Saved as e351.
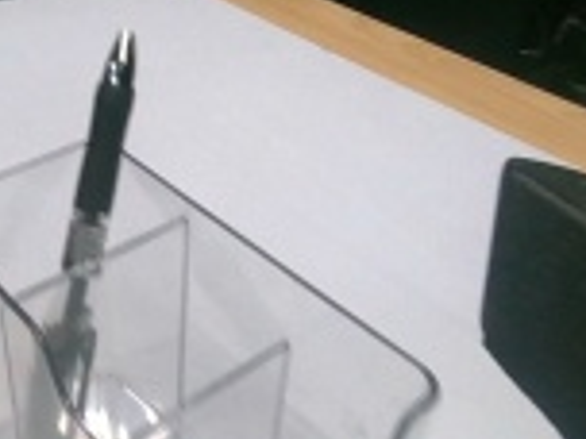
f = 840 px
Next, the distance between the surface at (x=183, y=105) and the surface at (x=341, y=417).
About 298 millimetres.
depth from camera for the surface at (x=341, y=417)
About 217 millimetres.
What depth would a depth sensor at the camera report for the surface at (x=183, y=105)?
About 482 millimetres.
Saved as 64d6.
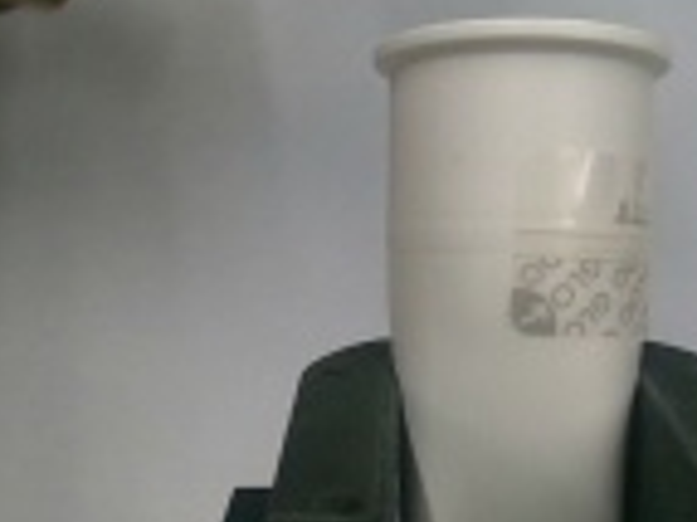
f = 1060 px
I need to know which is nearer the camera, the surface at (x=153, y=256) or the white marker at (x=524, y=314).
The white marker at (x=524, y=314).
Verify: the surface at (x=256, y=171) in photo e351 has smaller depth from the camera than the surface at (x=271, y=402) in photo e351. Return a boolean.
False
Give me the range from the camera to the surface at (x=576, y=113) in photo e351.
About 556 millimetres.
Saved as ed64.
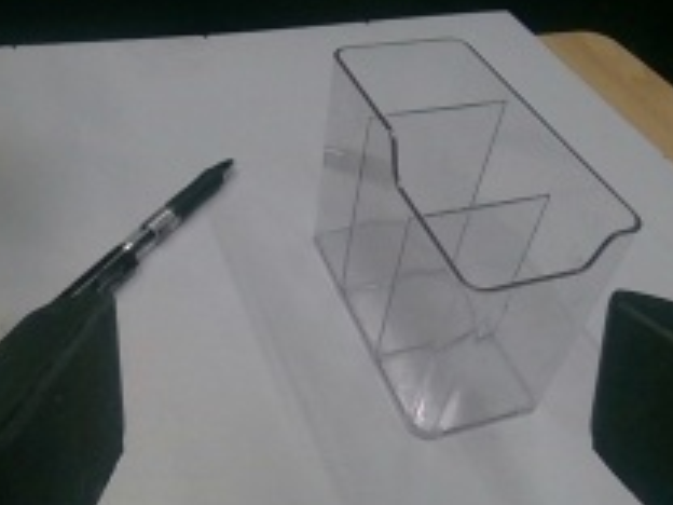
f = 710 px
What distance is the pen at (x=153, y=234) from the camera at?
About 338 millimetres.
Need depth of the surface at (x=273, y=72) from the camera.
About 480 millimetres.
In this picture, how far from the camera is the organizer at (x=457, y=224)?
About 269 millimetres.
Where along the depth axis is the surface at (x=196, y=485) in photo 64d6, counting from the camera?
About 232 millimetres.
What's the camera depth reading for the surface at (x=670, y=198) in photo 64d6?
About 303 millimetres.
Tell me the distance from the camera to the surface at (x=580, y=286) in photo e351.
About 90 millimetres.
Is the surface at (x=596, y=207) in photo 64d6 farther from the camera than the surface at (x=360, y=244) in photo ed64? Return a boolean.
False
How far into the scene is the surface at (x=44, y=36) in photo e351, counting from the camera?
About 541 millimetres.
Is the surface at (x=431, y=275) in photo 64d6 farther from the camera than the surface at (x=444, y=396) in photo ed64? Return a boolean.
False
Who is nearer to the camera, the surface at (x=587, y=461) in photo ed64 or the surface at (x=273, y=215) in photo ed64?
The surface at (x=587, y=461) in photo ed64.
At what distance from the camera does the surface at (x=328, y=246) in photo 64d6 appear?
About 280 millimetres.
